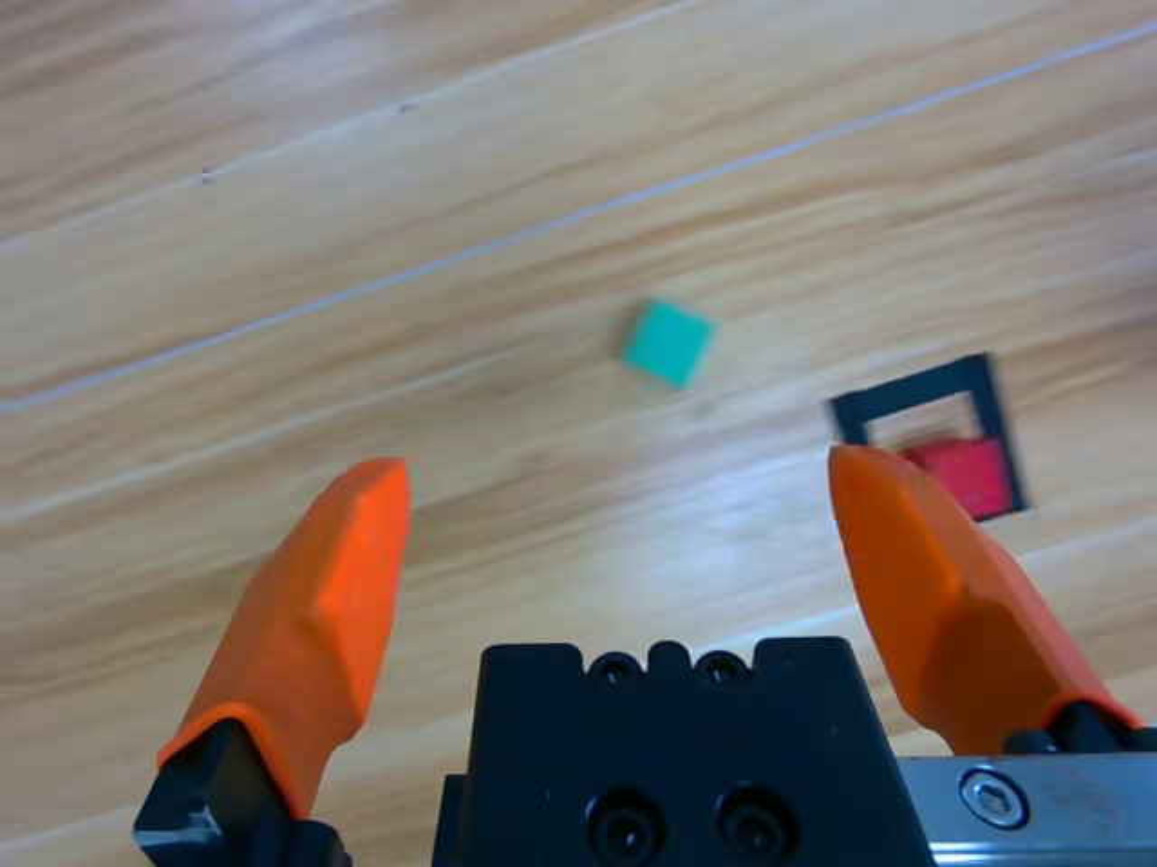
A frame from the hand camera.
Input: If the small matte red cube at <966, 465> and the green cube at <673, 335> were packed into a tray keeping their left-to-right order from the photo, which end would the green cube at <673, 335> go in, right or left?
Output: left
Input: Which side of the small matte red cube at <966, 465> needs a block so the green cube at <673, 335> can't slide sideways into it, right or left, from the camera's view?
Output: left
